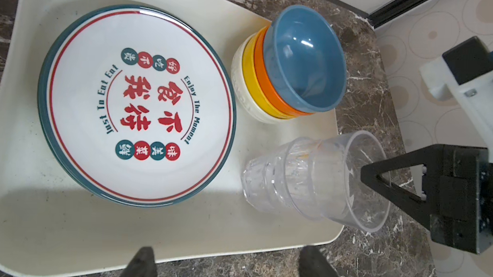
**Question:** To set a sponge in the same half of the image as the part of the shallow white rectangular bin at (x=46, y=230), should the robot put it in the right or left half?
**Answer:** Left

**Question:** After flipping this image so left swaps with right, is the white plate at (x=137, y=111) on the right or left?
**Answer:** Right

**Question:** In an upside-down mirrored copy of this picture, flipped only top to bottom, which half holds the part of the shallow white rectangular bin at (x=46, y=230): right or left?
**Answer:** Left

